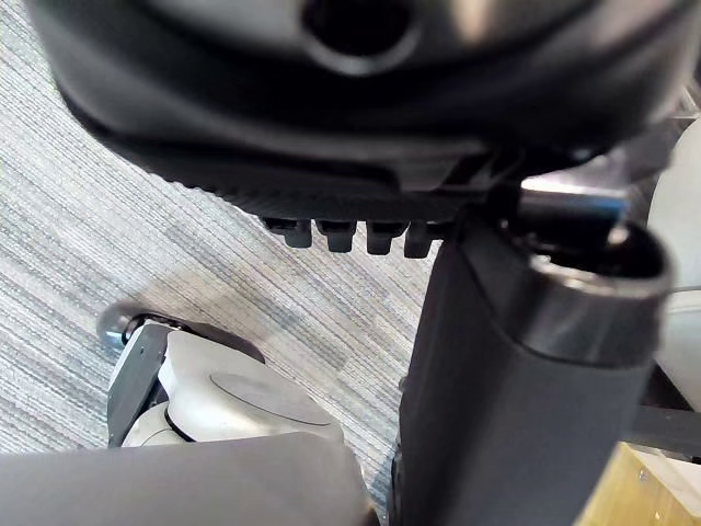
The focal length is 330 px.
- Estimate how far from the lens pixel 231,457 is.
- Maybe 10.9 centimeters.
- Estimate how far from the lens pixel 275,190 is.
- Maybe 5.9 centimeters.
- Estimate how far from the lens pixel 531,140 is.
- Maybe 4.5 centimeters.
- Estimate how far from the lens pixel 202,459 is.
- Maybe 10.3 centimeters.
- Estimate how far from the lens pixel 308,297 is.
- Maybe 48.8 centimeters.
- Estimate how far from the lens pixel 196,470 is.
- Maybe 9.7 centimeters.
